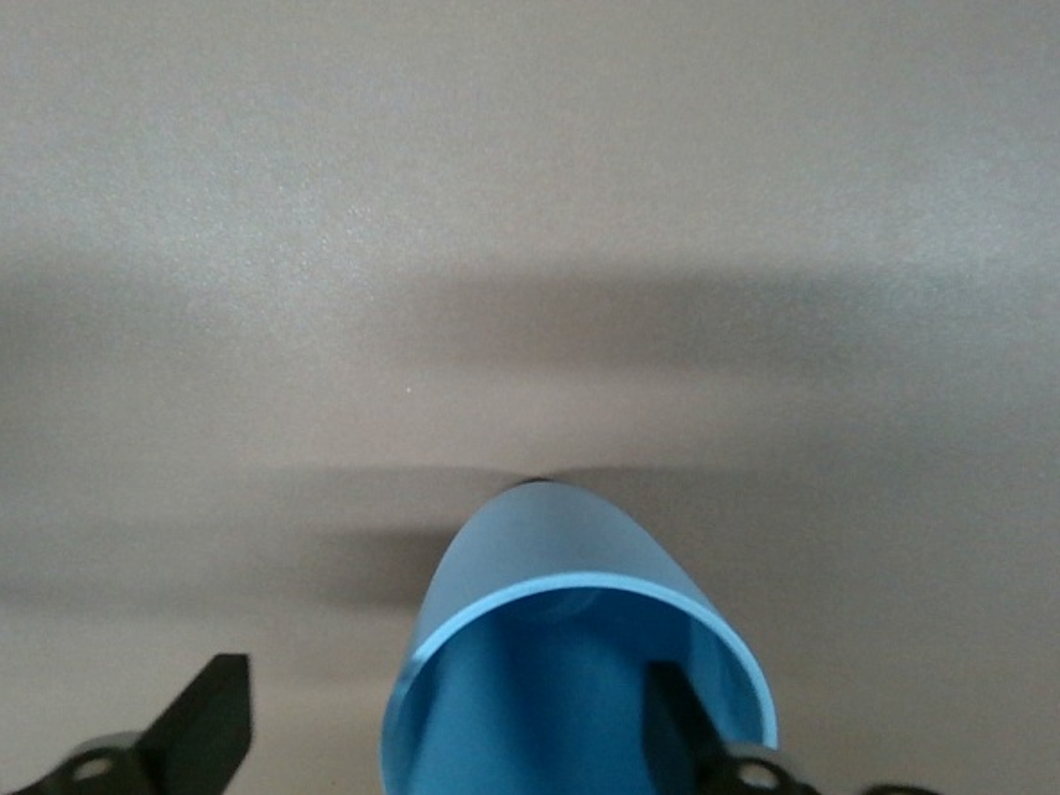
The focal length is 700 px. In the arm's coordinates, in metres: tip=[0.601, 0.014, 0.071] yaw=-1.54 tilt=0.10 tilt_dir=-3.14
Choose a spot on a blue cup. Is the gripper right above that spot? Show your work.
Blue cup: pixel (512, 725)
Going straight down, the gripper lands at: (461, 582)
Gap right in the picture ≈ 0.015 m
Gap up in the picture ≈ -0.021 m
Picture right, in the arm's axes = (cos(yaw), sin(yaw)) = (cos(-1.54), sin(-1.54)) = (0.031, -1.000)
Picture up, in the arm's axes = (-sin(yaw), cos(yaw)) = (1.000, 0.031)
Move = gap right × picture right + gap up × picture up = 0.015 × (0.031, -1.000) + (-0.021) × (1.000, 0.031) = (-0.021, -0.016) m
Target = tip + move = (0.601, 0.014) + (-0.021, -0.016) = (0.580, -0.002) m
Distance to move = √((-0.021)² + (-0.016)²) = 0.026 m
Lined up (within 0.02 m)? 0.026 ≥ 0.02, so no
